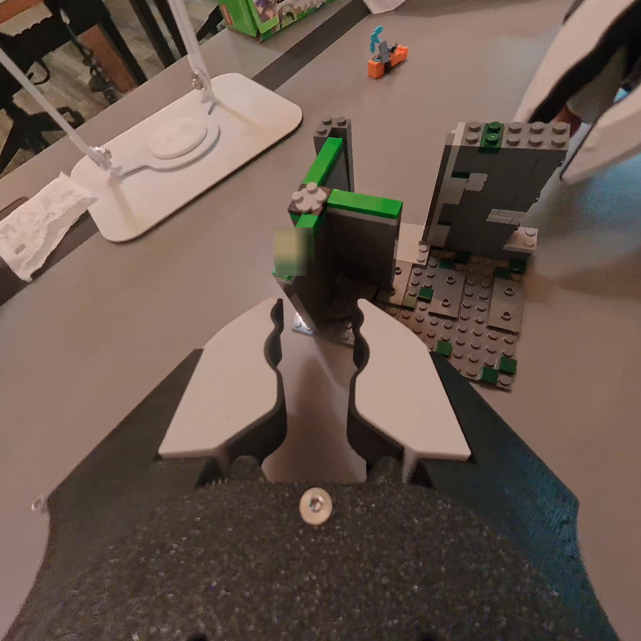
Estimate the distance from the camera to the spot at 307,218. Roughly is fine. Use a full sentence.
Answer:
From the lens, the spot at 307,218 is about 5 inches away.
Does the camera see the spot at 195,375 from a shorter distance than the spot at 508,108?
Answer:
yes
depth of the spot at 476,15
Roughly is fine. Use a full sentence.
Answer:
Along the camera's viewing axis, the spot at 476,15 is 12 inches out.
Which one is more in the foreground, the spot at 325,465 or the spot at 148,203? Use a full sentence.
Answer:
In the comparison between the spot at 325,465 and the spot at 148,203, the closer to the camera is the spot at 325,465.
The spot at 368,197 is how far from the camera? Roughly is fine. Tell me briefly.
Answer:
The camera depth at the spot at 368,197 is 5 inches.
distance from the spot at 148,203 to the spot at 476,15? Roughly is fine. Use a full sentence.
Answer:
distance from the spot at 148,203 to the spot at 476,15 is roughly 16 inches
